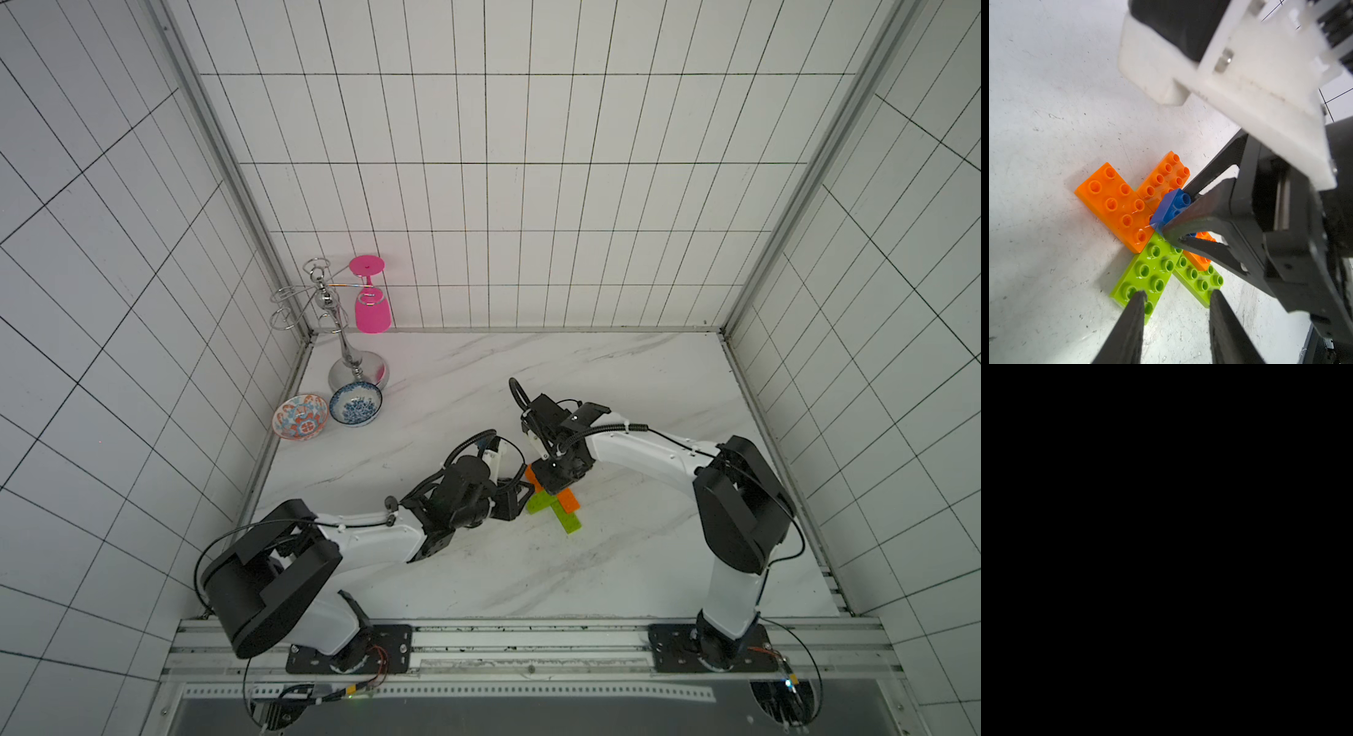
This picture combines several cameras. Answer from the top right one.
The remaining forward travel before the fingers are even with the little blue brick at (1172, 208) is 65 millimetres.
